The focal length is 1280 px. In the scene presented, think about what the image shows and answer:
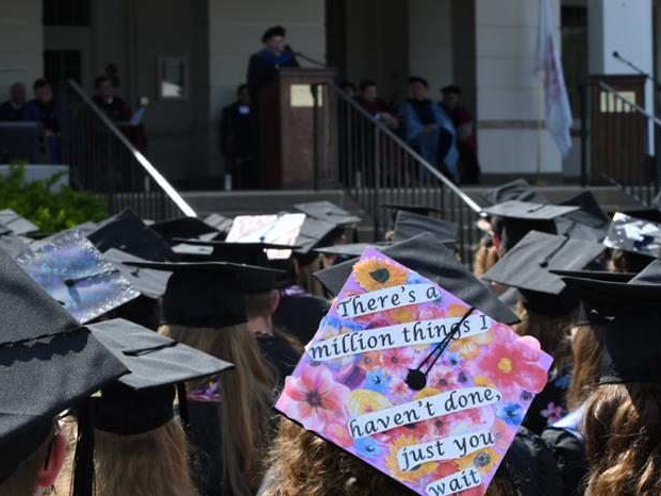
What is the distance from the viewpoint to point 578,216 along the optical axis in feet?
27.8

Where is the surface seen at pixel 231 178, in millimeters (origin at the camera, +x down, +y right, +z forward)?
(-865, -1229, 15900)

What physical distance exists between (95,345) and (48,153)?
1238 centimetres

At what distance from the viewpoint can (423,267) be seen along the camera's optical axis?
11.7ft

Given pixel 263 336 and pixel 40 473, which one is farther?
pixel 263 336

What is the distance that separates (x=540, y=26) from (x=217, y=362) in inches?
548

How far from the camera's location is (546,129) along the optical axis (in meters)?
17.1

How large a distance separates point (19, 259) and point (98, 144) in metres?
8.11

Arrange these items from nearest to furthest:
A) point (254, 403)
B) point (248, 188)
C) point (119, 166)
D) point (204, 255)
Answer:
point (254, 403) < point (204, 255) < point (119, 166) < point (248, 188)

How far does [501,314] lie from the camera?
3833mm

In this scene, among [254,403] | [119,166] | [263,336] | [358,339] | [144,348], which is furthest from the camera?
[119,166]

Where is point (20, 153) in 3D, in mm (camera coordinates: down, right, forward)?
(-1001, -3290, 13592)

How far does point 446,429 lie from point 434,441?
3cm

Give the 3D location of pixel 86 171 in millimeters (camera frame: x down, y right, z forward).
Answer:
(-801, -2565, 13471)

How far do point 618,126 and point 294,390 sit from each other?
13.6 metres

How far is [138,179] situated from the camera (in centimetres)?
1260

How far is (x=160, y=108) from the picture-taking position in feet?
59.3

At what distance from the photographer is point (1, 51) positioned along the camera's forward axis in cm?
1618

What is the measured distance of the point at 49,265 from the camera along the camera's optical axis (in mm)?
5127

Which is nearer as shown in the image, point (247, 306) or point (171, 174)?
point (247, 306)

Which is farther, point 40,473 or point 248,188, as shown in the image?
point 248,188

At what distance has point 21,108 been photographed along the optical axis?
1536cm

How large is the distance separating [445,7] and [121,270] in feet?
47.3
